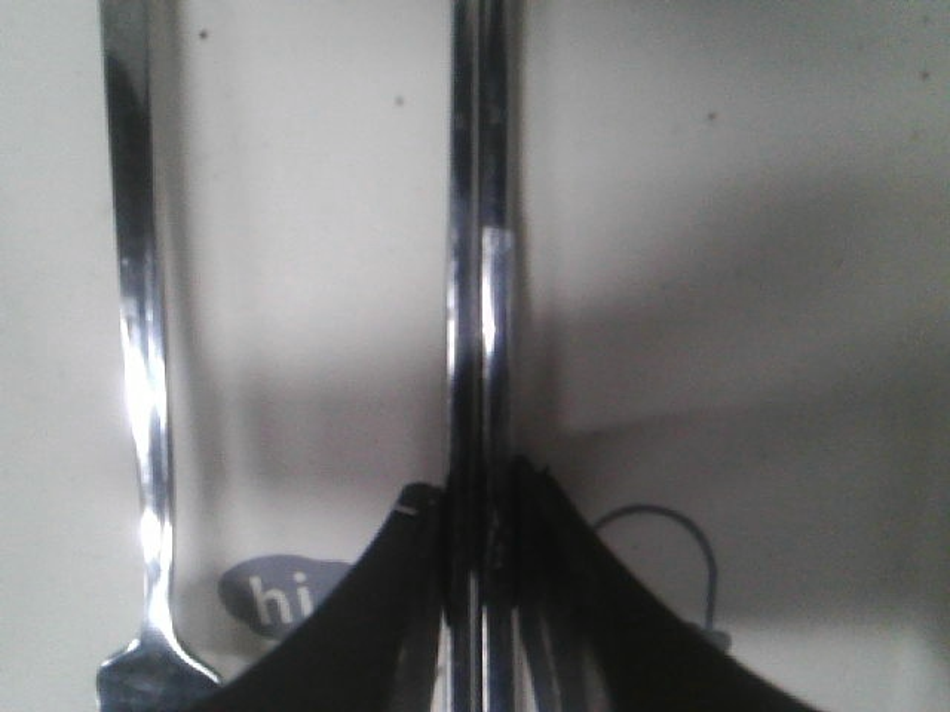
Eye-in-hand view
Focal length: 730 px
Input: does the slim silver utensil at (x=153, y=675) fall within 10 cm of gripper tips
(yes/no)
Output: yes
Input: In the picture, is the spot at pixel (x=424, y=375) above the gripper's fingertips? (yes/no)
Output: yes
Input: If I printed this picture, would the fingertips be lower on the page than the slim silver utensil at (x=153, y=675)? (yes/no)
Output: no
